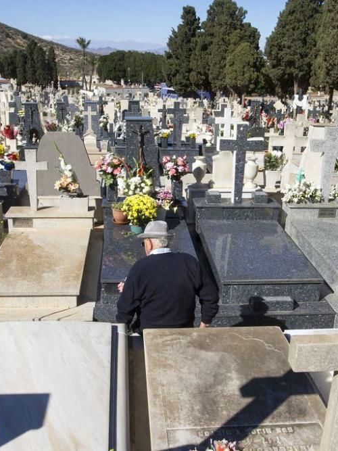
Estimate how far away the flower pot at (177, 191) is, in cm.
857.0
